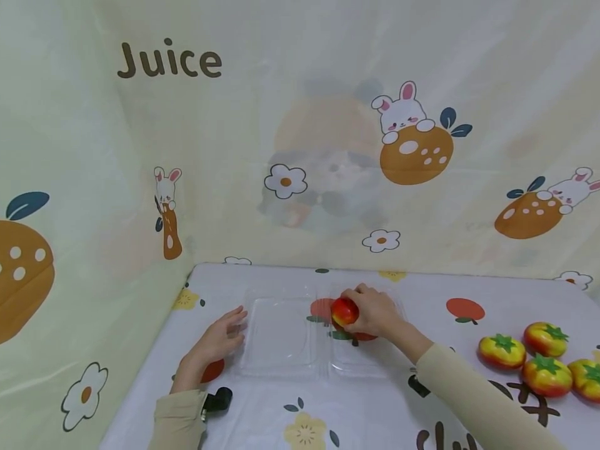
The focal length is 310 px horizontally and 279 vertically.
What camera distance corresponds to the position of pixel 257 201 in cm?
67.7

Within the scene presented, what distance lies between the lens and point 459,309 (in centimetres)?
72.3

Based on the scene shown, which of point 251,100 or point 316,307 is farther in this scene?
point 316,307

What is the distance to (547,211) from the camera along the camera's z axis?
683mm

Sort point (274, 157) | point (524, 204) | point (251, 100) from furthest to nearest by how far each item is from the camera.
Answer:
1. point (524, 204)
2. point (274, 157)
3. point (251, 100)

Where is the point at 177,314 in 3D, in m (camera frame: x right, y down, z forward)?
(-0.273, 0.223, 0.685)

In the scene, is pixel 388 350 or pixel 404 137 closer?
pixel 404 137

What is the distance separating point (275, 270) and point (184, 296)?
0.769 feet

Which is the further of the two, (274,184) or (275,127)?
(274,184)

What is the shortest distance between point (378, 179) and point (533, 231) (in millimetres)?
414

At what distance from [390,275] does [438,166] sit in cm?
35.9

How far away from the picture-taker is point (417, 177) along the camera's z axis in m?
0.61

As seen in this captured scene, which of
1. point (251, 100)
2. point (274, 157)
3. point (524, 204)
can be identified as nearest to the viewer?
point (251, 100)

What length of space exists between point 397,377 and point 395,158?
457 mm

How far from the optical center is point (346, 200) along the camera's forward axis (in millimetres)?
669

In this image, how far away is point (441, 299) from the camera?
2.478 feet

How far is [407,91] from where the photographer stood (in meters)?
0.52

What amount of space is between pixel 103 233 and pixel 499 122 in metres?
0.66

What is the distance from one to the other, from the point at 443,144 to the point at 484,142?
78 millimetres

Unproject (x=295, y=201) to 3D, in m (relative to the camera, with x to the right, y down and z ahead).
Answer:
(-0.010, -0.059, 0.676)

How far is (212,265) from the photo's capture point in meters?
0.83

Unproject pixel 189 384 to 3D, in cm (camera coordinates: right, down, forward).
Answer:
(-17.1, 27.4, 47.4)

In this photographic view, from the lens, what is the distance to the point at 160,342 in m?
0.62
